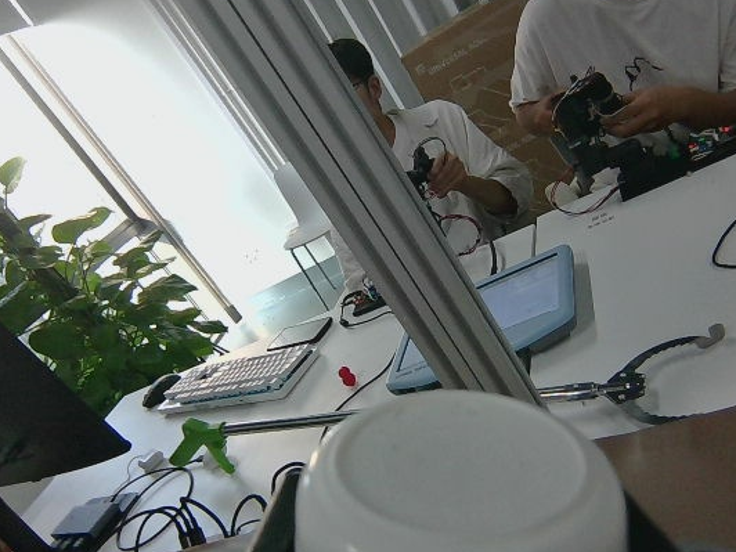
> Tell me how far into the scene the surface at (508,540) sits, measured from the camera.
9.8 centimeters.
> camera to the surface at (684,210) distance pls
93.3 centimeters.
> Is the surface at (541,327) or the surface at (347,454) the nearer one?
The surface at (347,454).
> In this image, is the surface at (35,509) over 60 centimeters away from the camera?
Yes.
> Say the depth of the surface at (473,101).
283.6 centimeters.
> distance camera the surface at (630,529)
11.7 centimeters.
